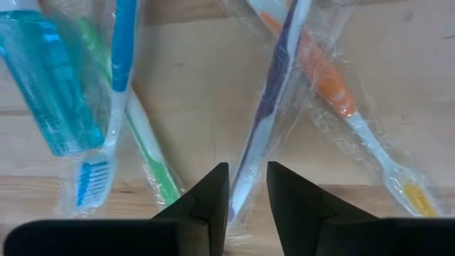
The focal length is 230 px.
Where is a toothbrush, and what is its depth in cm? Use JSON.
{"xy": [285, 55], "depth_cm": 10.7}
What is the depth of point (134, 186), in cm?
14.8
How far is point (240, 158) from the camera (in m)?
0.128
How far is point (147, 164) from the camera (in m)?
0.139
